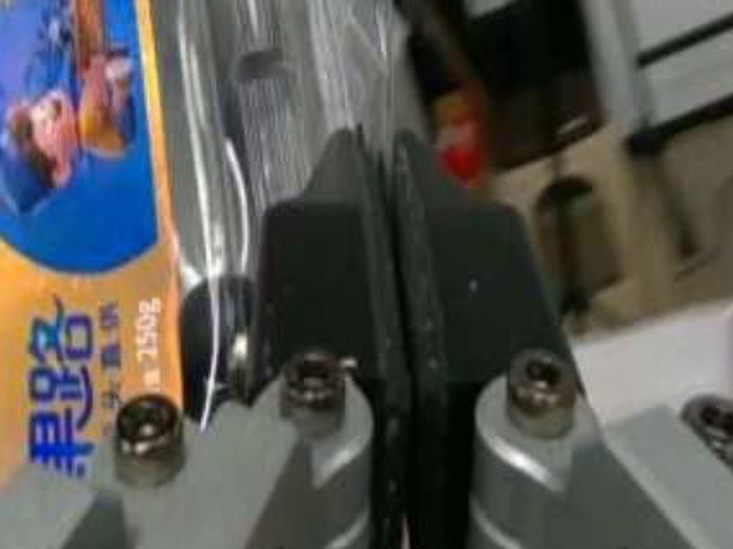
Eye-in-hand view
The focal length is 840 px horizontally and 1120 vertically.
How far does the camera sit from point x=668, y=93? ~257.5 centimetres.
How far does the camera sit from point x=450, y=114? ~264.1 centimetres.
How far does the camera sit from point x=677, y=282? ~211.1 centimetres.
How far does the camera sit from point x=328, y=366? ~9.1 centimetres.
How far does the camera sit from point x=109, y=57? ~14.2 centimetres.
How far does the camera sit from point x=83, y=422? ~13.7 centimetres.
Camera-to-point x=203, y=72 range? ~14.5 centimetres.
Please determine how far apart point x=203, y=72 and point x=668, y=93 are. ~263.5 centimetres.
